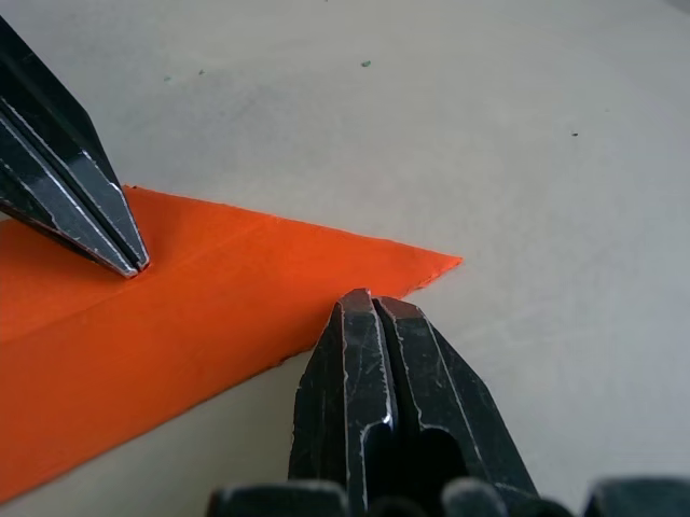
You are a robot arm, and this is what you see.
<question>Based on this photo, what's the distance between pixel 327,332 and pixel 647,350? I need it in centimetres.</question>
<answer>8.2 cm</answer>
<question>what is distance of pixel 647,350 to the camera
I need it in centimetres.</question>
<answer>10.3 cm</answer>
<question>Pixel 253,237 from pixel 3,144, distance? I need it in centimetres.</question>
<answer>5.9 cm</answer>
